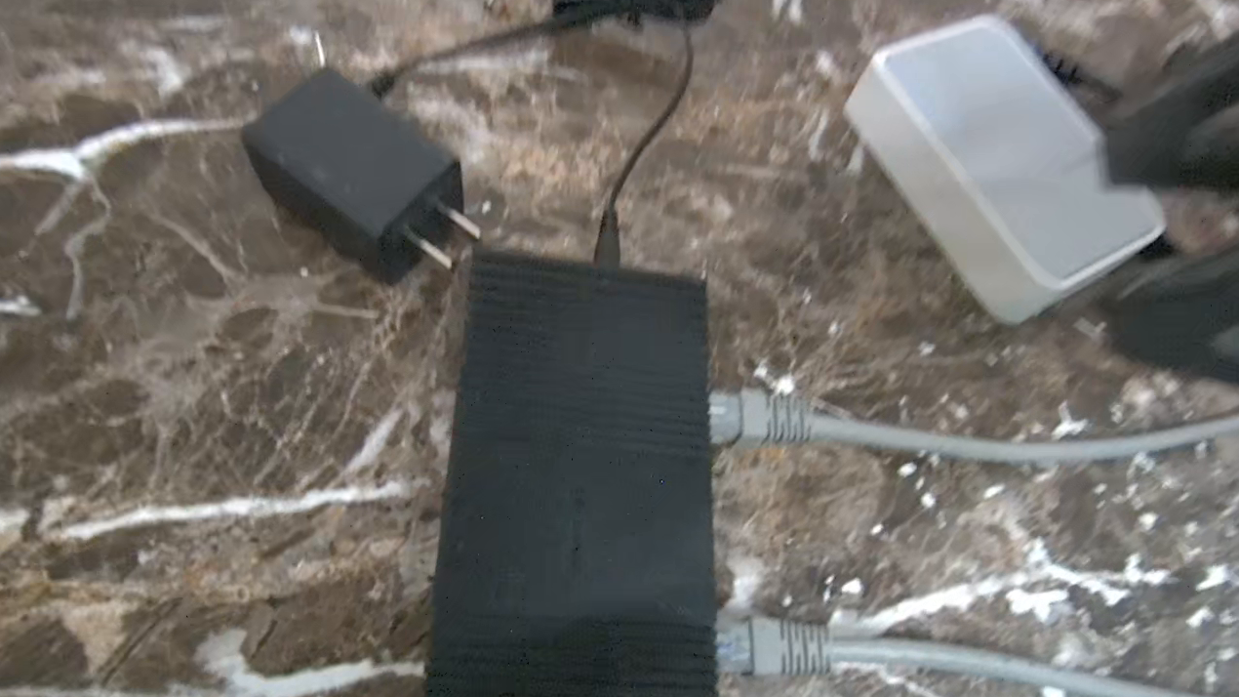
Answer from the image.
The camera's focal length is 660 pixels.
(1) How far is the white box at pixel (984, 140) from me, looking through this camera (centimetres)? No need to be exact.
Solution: 23 centimetres
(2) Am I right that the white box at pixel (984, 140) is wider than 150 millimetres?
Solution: no
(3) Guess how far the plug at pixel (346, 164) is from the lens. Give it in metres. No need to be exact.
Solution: 0.18 metres
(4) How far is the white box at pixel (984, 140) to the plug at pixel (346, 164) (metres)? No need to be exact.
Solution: 0.21 metres
